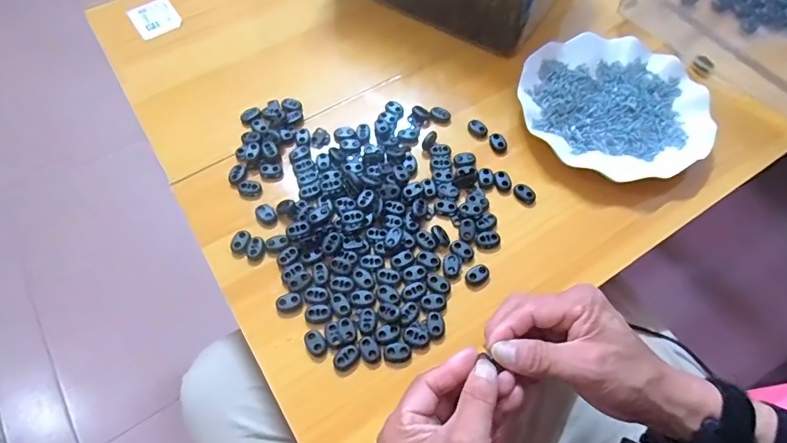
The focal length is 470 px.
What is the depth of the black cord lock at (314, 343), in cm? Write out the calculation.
Opposite edges: (307, 331), (323, 354)
True size ≈ 2.2 cm
Size in the image = sqrt((323 - 307)^2 + (354 - 331)^2) = 28 px
Distance from the camera = focal length * true size / size in the image = 470 * 2.2 / 28 = 36.9 cm
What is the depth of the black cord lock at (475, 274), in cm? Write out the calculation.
Opposite edges: (465, 275), (489, 275)
True size ≈ 2.1 cm
Size in the image = 489 - 465 = 24 px
Distance from the camera = focal length * true size / size in the image = 470 * 2.1 / 24 = 41.1 cm
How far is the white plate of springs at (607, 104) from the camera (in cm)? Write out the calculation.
Opposite edges: (517, 97), (710, 98)
True size ≈ 19.4 cm
Size in the image = sqrt((710 - 517)^2 + (98 - 97)^2) = 193 px
Distance from the camera = focal length * true size / size in the image = 470 * 19.4 / 193 = 47.2 cm
